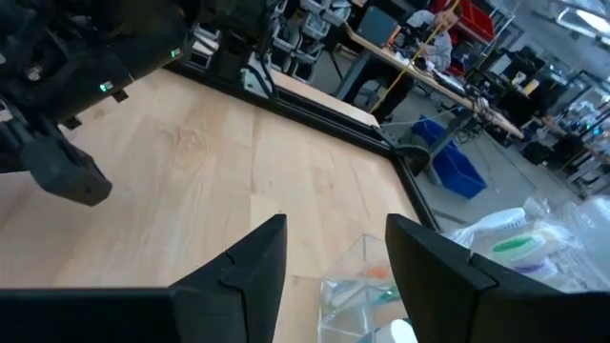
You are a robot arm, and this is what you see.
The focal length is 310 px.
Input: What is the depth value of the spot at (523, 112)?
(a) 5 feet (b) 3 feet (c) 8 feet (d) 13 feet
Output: d
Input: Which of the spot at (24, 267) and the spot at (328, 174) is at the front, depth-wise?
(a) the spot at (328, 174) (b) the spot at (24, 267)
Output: b
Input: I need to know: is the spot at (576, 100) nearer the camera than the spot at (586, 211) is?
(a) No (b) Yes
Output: a
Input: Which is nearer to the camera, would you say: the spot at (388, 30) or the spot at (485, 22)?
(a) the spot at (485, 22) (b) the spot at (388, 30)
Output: b
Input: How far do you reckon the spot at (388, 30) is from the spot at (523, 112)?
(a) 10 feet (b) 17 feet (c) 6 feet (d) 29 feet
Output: a
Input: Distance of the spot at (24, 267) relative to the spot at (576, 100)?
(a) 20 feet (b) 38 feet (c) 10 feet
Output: a
